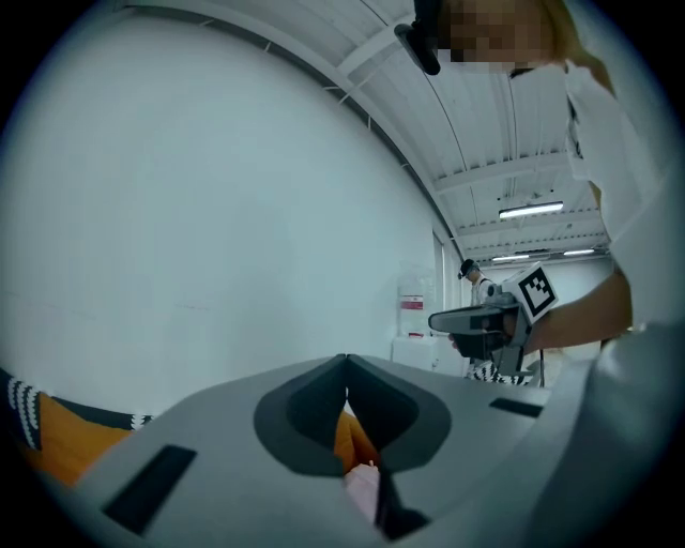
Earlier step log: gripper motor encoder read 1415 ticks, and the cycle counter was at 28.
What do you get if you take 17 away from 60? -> 43
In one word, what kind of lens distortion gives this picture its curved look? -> fisheye
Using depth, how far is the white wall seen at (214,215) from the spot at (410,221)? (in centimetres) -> 166.0
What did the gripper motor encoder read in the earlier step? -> 1415 ticks
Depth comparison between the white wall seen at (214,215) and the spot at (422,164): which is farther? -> spot at (422,164)
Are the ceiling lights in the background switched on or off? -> switched on
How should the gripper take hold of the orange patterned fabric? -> pinch a fold gently
